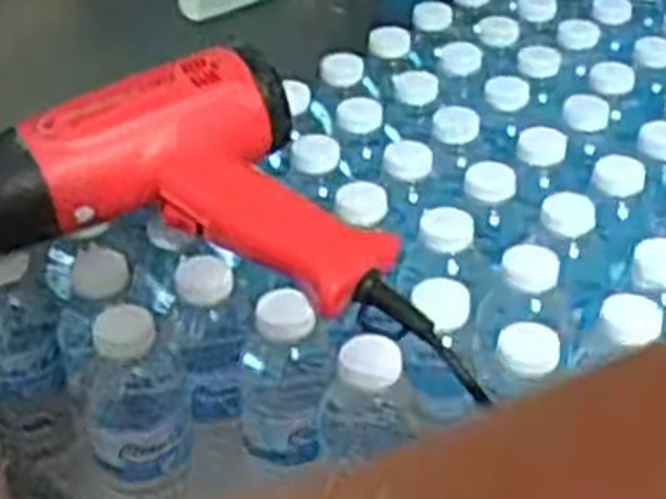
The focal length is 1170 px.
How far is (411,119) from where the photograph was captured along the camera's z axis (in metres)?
0.841

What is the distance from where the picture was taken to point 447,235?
67.8cm

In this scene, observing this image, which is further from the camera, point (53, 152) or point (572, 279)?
point (572, 279)

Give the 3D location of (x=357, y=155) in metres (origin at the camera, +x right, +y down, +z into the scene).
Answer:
(0.017, -0.066, 0.817)

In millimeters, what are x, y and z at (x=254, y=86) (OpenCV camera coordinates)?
(-45, -93, 666)

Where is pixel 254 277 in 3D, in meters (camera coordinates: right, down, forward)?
(-0.044, 0.016, 0.663)

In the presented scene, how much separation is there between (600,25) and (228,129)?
0.384 meters

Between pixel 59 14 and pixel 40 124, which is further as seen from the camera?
pixel 59 14

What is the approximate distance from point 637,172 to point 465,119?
0.124 metres

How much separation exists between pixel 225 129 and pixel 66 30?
0.342 metres

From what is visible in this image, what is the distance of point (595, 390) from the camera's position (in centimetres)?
33.2

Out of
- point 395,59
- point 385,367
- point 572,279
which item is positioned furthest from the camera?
point 395,59

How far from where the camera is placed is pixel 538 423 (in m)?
0.327

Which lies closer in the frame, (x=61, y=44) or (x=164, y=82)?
(x=164, y=82)

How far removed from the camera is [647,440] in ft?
1.069

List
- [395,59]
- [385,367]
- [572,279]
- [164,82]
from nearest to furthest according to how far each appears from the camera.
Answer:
[385,367] < [164,82] < [572,279] < [395,59]

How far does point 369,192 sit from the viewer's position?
69.9cm

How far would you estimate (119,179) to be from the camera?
64.0 centimetres

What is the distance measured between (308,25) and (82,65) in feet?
0.587

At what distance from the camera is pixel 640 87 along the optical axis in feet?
2.772

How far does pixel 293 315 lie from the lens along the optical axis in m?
0.608

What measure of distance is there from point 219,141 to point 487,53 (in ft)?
0.986

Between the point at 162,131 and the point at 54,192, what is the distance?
6.7 cm
